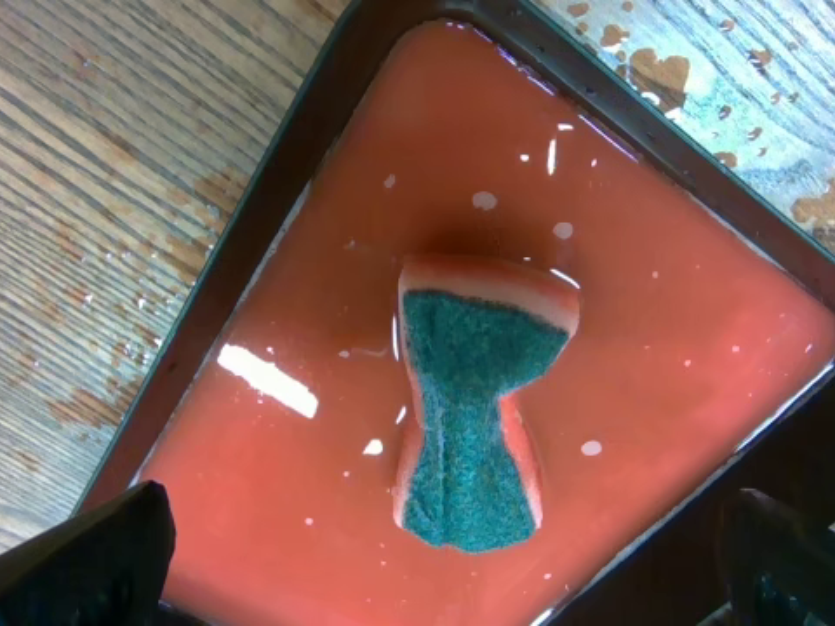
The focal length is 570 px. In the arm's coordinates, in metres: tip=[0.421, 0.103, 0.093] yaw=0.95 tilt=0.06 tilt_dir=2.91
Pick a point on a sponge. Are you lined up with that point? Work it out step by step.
Sponge: pixel (489, 313)
Going straight down, the gripper lands at: (449, 342)
Error right in the image ≈ 0.010 m
Error up in the image ≈ 0.010 m
Image right, in the arm's axes = (cos(yaw), sin(yaw)) = (cos(0.95), sin(0.95)) = (0.582, 0.813)
Image up, in the arm's axes = (-sin(yaw), cos(yaw)) = (-0.813, 0.582)
Move = error right · image right + error up · image up = 0.010 · (0.582, 0.813) + 0.010 · (-0.813, 0.582) = (-0.002, 0.014) m
Target = tip + move = (0.421, 0.103) + (-0.002, 0.014) = (0.419, 0.117) m
Distance to move = √((-0.002)² + 0.014²) = 0.014 m
Lined up (within 0.02 m)? 0.014 < 0.02, so yes
